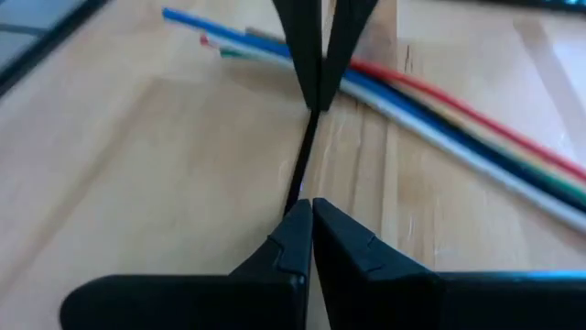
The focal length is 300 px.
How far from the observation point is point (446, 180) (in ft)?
0.445

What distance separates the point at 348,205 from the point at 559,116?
0.130 metres

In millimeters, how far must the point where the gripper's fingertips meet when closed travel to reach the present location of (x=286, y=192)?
26

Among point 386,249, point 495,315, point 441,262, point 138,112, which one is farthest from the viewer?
point 138,112

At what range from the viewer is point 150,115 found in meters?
0.156

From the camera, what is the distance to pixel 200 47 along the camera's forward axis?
0.649 feet

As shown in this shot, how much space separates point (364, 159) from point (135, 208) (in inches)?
4.15

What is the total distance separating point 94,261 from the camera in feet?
0.371

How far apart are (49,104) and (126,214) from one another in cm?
8.8

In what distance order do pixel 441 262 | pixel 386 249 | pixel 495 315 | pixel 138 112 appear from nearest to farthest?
pixel 495 315, pixel 386 249, pixel 441 262, pixel 138 112

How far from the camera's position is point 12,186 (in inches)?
5.13

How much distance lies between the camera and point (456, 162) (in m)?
0.141

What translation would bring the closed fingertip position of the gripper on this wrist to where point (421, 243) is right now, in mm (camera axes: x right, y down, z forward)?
(42, 13, 9)

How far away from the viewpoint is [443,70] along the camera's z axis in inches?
6.95

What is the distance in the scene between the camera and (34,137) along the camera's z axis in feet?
0.479

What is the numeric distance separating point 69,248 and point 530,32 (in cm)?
29.3

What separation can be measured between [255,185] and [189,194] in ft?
0.095

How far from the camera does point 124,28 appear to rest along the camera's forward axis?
197 mm

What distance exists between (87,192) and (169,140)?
0.137ft

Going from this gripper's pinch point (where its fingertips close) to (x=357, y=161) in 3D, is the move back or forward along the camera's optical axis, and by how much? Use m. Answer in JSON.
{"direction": "forward", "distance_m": 0.031}

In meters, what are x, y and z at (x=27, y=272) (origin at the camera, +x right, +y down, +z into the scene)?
(-0.100, 0.041, 0.111)

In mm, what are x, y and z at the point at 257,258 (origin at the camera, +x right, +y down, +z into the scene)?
(-7, 20, 63)

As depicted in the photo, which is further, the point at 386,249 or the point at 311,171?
the point at 311,171

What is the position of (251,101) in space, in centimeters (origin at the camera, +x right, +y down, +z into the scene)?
(-2.2, -3.5, 16.2)

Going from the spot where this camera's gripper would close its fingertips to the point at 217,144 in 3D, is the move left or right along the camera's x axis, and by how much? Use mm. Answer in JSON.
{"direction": "left", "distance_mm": 47}

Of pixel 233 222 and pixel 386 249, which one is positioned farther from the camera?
pixel 233 222

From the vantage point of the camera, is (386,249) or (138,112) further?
(138,112)
